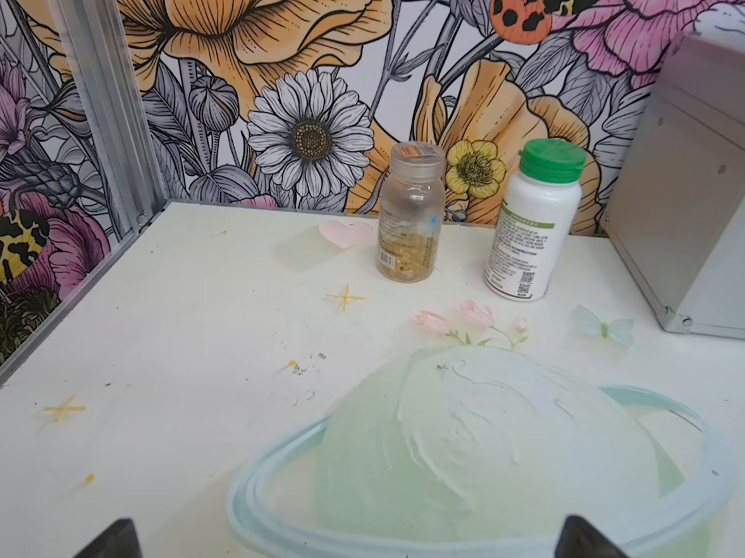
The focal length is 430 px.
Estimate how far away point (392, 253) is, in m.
0.340
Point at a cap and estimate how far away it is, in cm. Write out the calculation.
Pixel: (554, 159)
Opposite edges: (520, 154), (583, 166)
Apparent span = √((583 − 520)² + (166 − 154)²) = 64 px
Physical span ≈ 4.0 cm
Distance from the camera = focal length × physical span / apparent span = 430 × 4.0 / 64 = 26.9 cm
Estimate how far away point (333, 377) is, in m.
0.278
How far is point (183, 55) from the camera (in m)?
0.403
